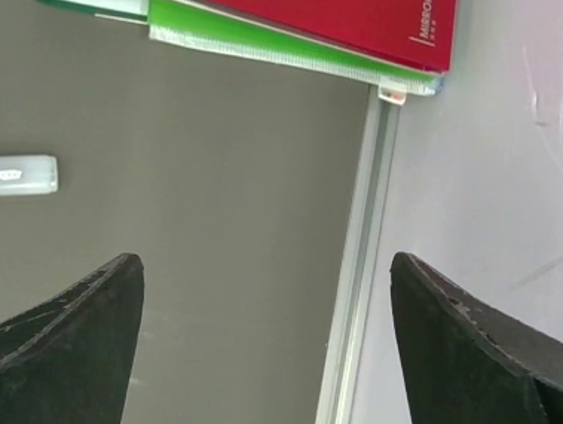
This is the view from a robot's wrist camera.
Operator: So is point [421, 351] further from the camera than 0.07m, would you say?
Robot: yes
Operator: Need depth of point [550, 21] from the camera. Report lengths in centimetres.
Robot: Around 37.2cm.
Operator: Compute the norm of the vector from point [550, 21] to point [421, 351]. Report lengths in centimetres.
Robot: They're about 33.0cm apart.
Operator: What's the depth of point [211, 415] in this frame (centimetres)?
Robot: About 41.2cm.
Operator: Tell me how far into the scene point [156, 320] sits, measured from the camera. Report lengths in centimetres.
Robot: 39.5cm, roughly.
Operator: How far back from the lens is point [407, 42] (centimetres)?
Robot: Point [407, 42] sits about 39.8cm away.
